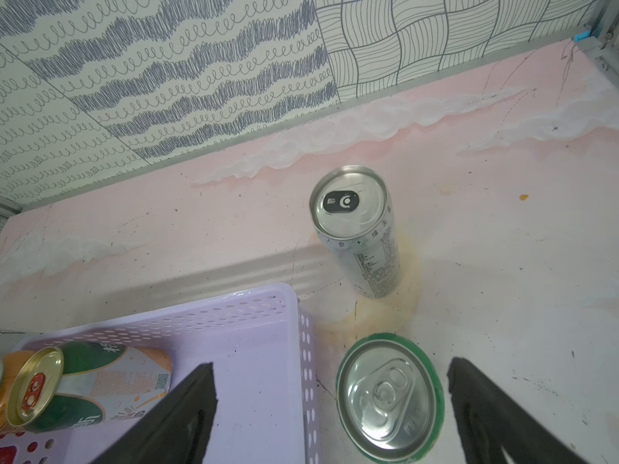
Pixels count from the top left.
What's the length of the vector from the bright green can @ [390, 395] to the dark green gold-topped can @ [66, 385], in cm? A rough figure will do. Digits only. -> 26
Could you work out the distance between point [617, 239] and point [577, 54], in cm? A rough figure will do. Digits only. -> 26
what is distance of the dark green gold-topped can @ [66, 385] to the camera
I need it in cm. A rough figure will do. Digits only. -> 23
